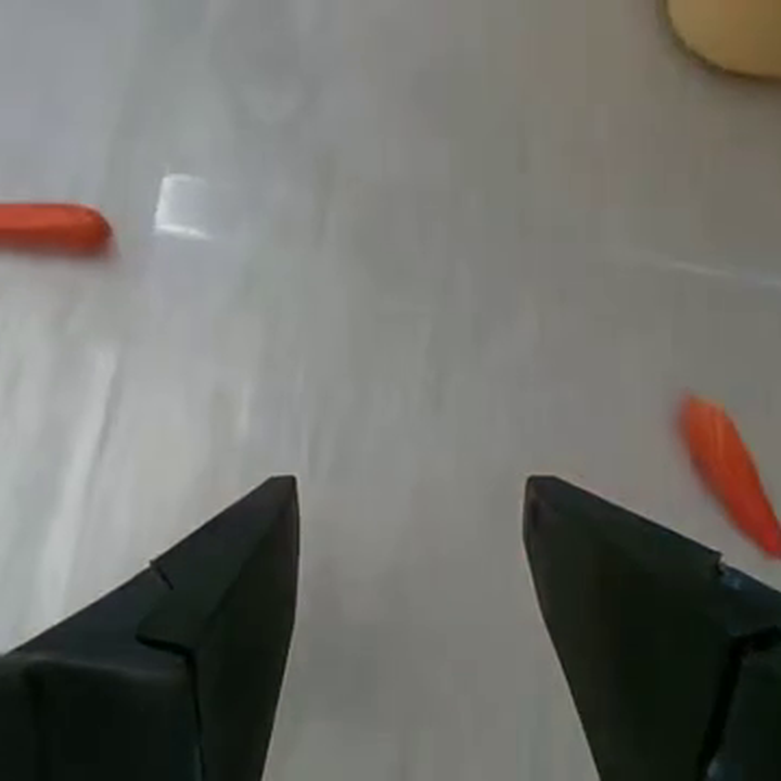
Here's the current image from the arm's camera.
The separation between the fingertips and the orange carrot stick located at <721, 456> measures 6 inches.
